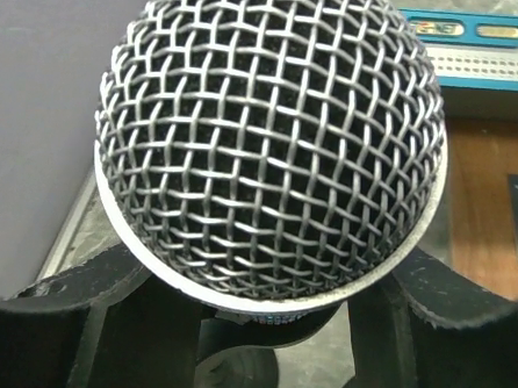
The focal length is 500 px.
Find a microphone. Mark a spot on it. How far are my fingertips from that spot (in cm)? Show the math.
Where the fingertips would meet: pixel (282, 199), depth ≈ 14.9 cm
Microphone: pixel (272, 151), depth ≈ 8.1 cm
Ahead = object depth - fingertip depth = 8.1 - 14.9 = -6.8 cm
Right of the fingertips ≈ 0.1 cm
Down from the fingertips ≈ -1.6 cm
Total distance = √(ahead² + right² + down²) = √((-6.8)² + 0.1² + (-1.6)²) = 7.0 cm
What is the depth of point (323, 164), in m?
0.082
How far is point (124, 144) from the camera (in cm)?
8.7
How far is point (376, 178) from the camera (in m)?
0.087
